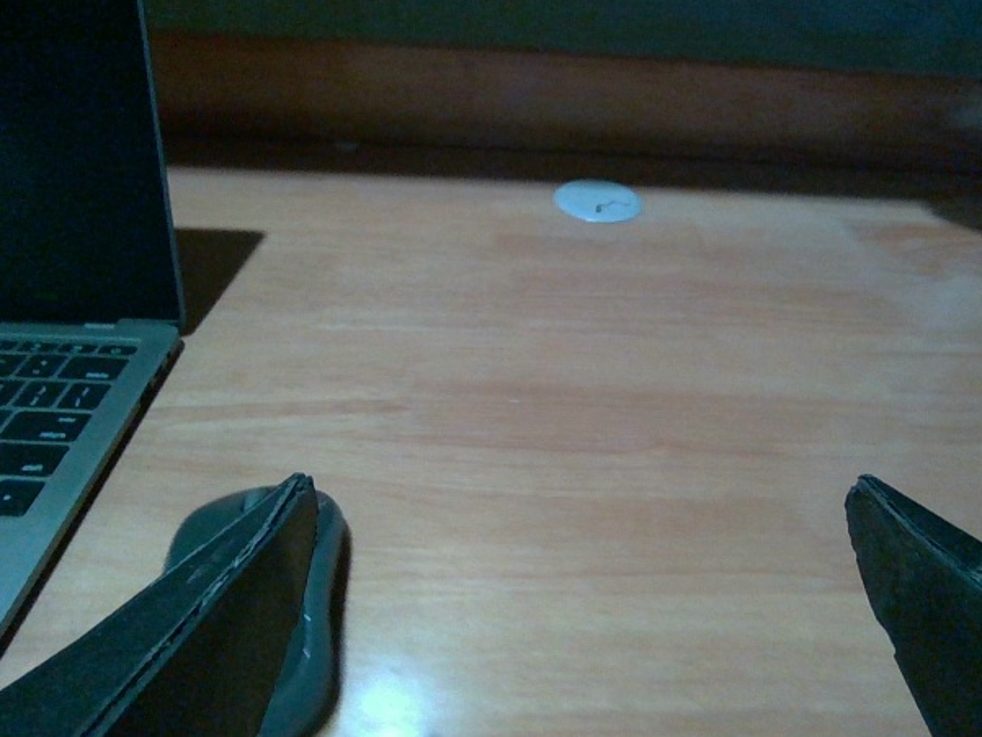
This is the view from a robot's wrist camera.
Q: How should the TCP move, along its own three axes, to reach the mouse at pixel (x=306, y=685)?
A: 7.4 cm left, 11.5 cm down and 4.3 cm forward.
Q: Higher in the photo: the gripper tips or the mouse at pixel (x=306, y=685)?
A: The gripper tips.
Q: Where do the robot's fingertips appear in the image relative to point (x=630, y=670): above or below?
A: Above.
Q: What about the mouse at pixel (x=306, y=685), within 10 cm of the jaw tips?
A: No.
